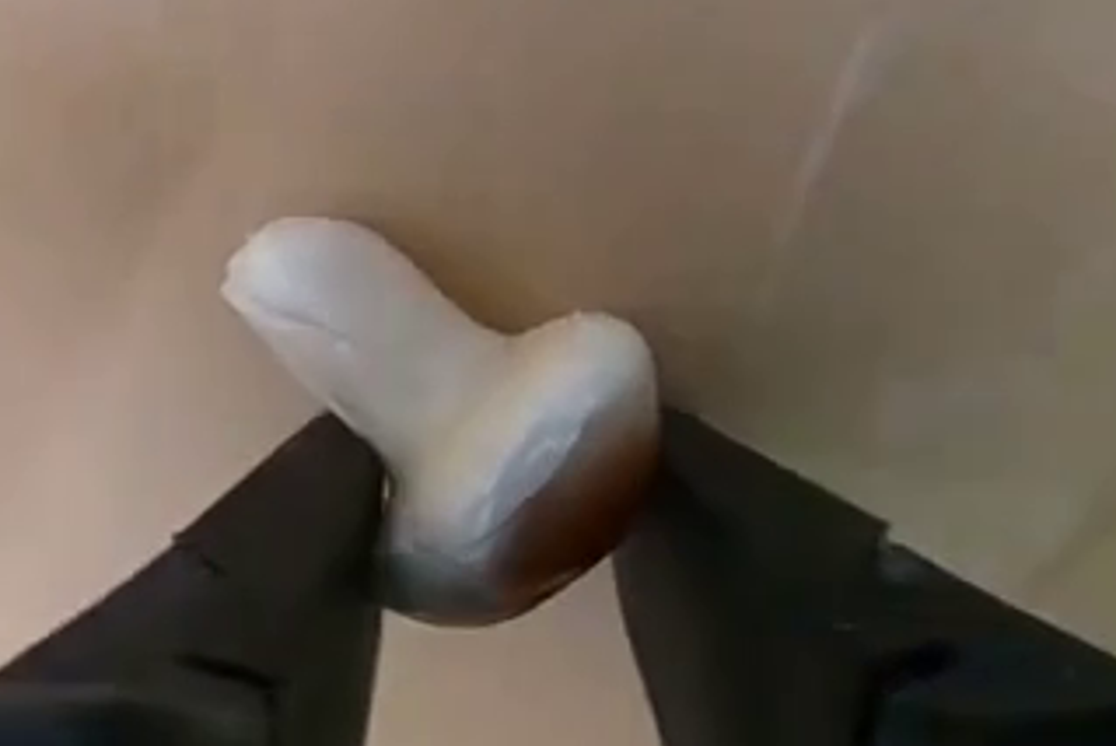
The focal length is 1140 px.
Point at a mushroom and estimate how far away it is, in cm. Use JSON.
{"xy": [505, 418], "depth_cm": 9.1}
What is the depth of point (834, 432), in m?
0.106
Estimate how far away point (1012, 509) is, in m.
0.108
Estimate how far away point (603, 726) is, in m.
0.122
